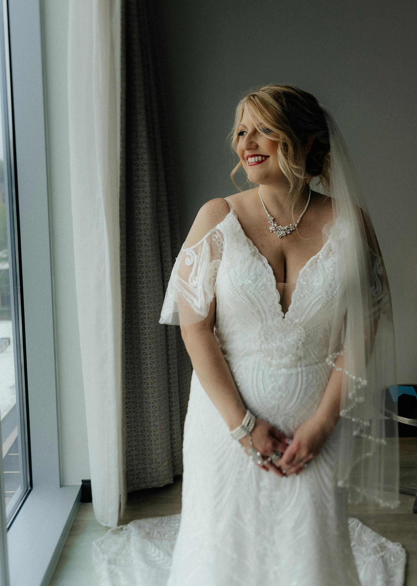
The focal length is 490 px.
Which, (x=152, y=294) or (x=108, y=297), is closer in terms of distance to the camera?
(x=108, y=297)

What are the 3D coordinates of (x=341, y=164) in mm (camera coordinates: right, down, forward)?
(375, -364, 1399)

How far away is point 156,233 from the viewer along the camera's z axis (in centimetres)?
240

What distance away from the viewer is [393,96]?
2953mm

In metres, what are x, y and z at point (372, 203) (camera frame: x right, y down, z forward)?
(1.02, -0.56, 3.08)

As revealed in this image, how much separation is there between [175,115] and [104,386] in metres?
1.67

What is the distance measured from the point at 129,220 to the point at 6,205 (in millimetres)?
546

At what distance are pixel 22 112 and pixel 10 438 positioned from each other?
1.39 metres

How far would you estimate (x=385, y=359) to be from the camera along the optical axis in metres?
1.43

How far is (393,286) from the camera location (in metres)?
3.12

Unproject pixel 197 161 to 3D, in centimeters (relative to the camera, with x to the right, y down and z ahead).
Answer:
(-7, -78, 295)

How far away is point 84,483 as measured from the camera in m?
2.36

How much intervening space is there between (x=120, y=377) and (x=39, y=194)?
0.87 meters

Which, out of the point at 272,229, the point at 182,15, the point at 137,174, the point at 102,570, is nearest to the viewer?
the point at 272,229

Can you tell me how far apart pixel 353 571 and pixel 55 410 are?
4.73 ft

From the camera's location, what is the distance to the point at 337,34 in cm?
288

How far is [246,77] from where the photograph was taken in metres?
2.89

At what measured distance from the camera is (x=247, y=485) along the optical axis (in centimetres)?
134

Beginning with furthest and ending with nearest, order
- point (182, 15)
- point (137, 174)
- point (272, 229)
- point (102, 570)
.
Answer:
point (182, 15)
point (137, 174)
point (102, 570)
point (272, 229)

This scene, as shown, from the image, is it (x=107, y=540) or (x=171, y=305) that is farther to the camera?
(x=107, y=540)

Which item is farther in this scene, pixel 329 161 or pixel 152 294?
pixel 152 294

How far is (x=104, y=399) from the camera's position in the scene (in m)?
2.08

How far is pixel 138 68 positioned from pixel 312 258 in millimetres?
1428
